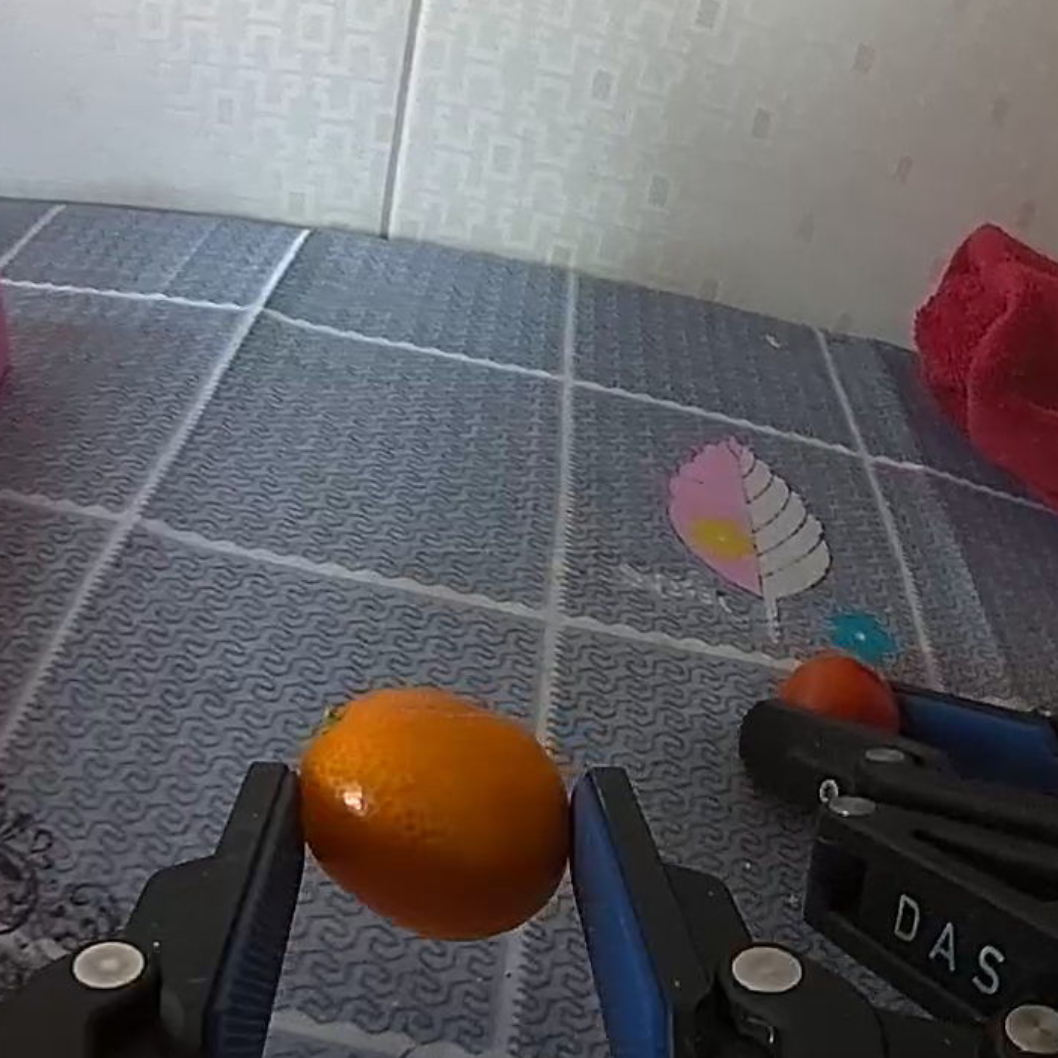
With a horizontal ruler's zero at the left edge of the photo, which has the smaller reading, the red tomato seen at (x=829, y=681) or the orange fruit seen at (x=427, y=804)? the orange fruit
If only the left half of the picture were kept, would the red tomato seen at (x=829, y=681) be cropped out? yes
